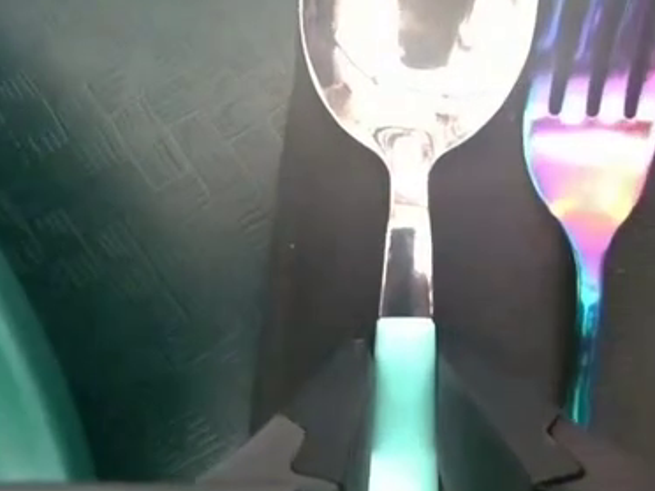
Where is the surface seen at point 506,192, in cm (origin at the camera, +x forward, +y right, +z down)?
(9.7, 3.1, -0.9)

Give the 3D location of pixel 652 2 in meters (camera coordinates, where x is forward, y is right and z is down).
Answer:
(0.093, 0.054, -0.040)

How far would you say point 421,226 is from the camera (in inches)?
3.78

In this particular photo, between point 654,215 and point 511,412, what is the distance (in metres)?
0.051

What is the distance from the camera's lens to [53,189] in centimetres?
10.4

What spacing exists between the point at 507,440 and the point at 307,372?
47 millimetres

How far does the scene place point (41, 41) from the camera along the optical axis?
101mm

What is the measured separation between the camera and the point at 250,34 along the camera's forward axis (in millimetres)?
98

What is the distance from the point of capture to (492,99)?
0.092 metres

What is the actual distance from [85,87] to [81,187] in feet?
0.057

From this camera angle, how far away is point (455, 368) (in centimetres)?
8.4

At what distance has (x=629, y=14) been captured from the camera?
0.093 metres

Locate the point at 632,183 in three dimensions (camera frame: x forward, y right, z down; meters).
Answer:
(0.095, 0.052, -0.010)

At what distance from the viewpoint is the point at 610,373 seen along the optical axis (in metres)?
0.099

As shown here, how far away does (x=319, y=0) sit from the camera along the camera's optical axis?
3.66 inches

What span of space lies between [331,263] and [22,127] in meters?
0.060

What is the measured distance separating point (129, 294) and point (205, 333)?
1.6 centimetres

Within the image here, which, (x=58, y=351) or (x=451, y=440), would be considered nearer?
(x=451, y=440)

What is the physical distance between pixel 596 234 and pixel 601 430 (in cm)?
3.6
